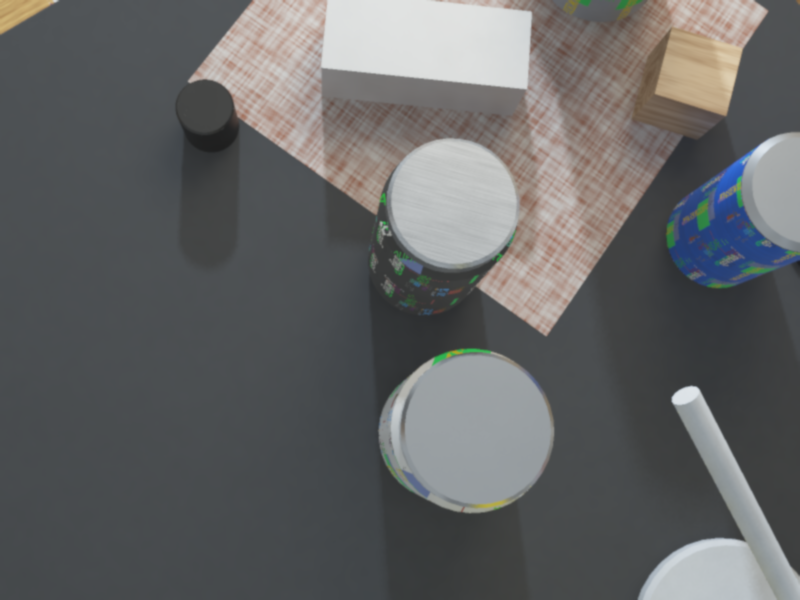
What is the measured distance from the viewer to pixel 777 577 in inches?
16.76

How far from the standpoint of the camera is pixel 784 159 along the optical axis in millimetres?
508

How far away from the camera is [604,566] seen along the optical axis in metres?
0.59

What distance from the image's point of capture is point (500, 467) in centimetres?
45.7

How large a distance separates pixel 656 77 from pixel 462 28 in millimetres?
126

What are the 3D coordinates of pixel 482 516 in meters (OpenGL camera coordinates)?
(0.051, -0.133, -0.588)

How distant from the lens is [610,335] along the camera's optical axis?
611mm

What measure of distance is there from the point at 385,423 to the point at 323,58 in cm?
22.2

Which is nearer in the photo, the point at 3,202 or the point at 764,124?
the point at 3,202

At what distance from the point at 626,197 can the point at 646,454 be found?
166mm

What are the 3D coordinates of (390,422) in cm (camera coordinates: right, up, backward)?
(-0.5, -6.2, -48.4)

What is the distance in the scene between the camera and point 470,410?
460 mm

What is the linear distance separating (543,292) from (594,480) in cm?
12.2

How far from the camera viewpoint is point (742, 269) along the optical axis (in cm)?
56.1

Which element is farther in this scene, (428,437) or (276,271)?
(276,271)

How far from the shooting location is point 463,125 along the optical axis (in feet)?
2.05
